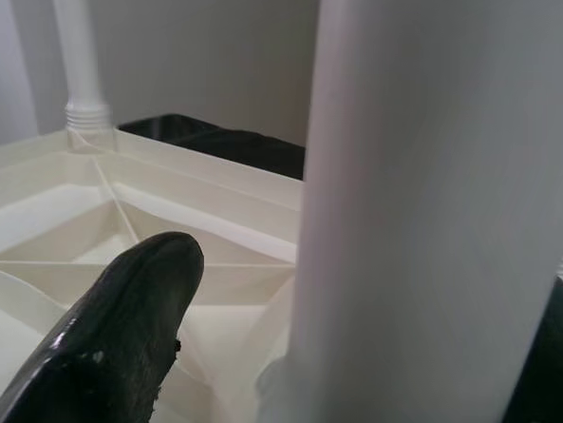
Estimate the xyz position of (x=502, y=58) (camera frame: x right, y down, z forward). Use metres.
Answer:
(0.028, -0.019, 0.047)

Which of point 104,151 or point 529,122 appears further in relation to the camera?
point 104,151

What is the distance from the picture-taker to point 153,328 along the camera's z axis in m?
0.070

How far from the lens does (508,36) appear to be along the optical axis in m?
0.047

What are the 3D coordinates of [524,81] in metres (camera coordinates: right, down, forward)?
(0.031, -0.016, 0.048)

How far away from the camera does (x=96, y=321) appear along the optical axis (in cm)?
6.1

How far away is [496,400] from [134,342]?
6.1 cm

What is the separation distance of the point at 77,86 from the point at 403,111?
39.0 cm

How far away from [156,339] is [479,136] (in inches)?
2.49

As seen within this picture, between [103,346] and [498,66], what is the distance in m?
0.068

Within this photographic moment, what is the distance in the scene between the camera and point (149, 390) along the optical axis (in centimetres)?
6.9

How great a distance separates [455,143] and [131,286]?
0.191 ft

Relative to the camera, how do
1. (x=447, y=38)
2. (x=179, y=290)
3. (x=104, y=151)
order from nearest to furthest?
1. (x=447, y=38)
2. (x=179, y=290)
3. (x=104, y=151)

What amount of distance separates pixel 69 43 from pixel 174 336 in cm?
37.3

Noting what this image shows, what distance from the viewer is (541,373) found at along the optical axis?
0.202ft

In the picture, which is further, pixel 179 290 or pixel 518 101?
pixel 179 290

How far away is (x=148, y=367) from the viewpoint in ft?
0.224

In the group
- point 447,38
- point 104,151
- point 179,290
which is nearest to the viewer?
point 447,38

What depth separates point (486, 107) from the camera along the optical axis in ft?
0.163

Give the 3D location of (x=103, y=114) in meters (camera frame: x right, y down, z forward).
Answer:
(-0.178, -0.097, 0.379)

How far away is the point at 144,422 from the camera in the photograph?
0.223ft

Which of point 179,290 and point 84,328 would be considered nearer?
point 84,328

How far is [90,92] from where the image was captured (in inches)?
14.47
